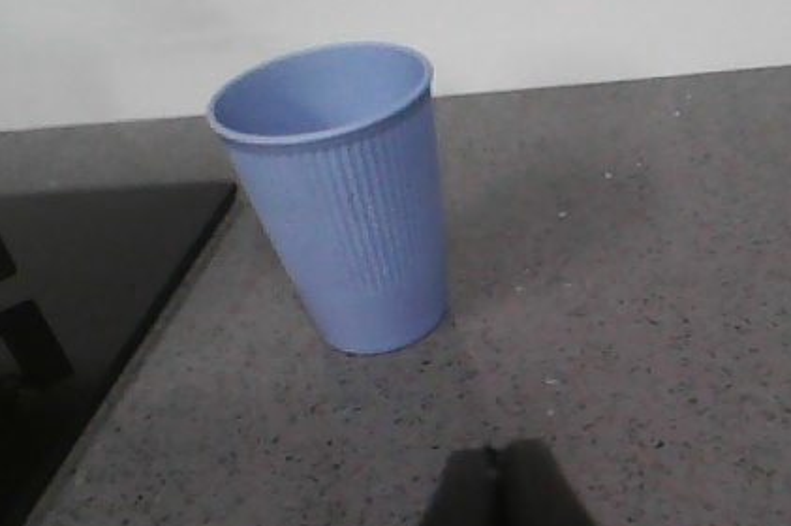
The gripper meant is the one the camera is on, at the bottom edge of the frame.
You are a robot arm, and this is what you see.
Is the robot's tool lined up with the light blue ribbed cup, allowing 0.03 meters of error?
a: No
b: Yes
a
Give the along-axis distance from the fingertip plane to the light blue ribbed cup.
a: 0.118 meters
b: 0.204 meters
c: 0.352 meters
b
